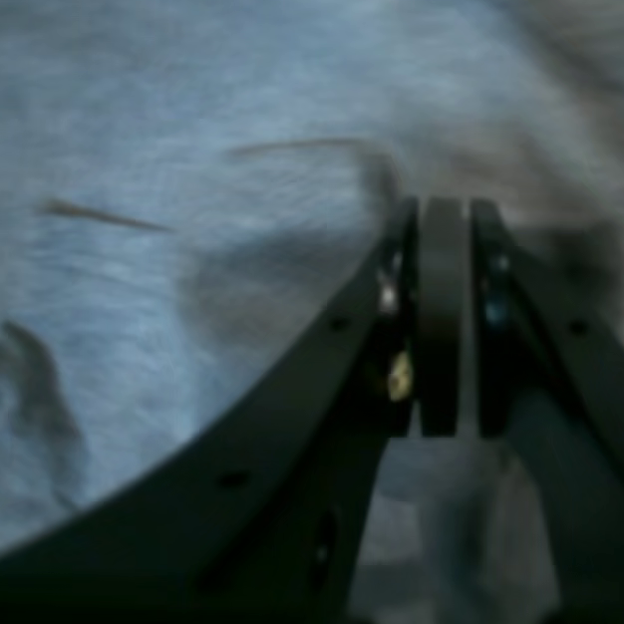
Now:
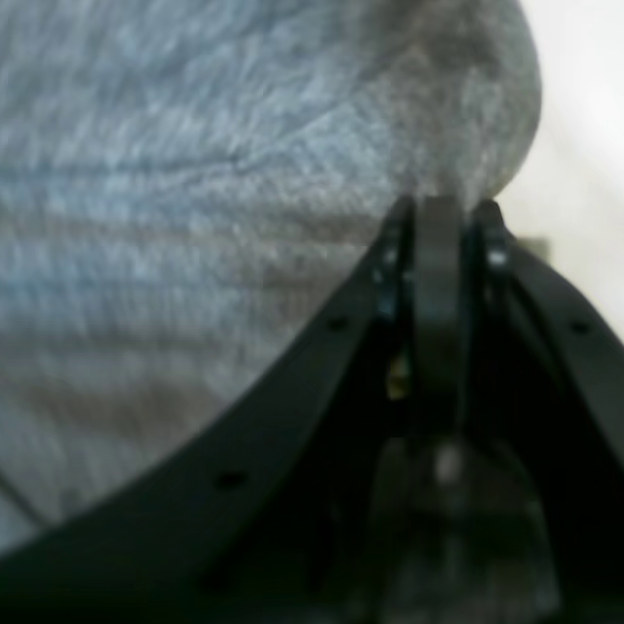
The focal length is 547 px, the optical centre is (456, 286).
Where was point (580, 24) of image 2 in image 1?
out of view
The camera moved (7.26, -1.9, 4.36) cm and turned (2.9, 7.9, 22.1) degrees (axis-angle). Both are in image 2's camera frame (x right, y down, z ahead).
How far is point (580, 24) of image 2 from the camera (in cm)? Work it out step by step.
In image 1: out of view, so can't triangulate
Estimated depth ≈ 10.6 cm
